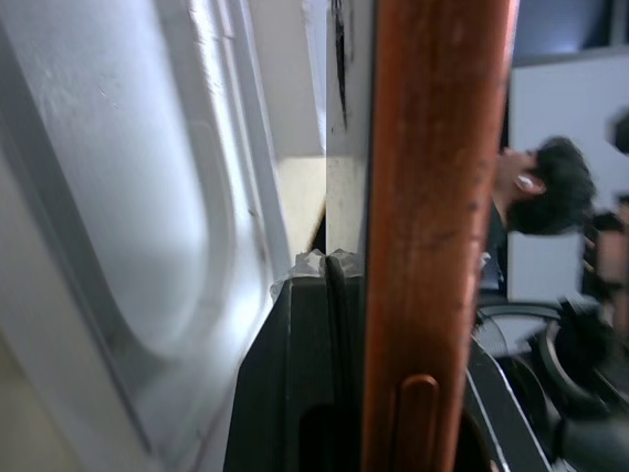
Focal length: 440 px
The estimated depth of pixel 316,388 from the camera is six centimetres.
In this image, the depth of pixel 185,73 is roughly thirteen centimetres.
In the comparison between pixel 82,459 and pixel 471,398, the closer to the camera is pixel 471,398.
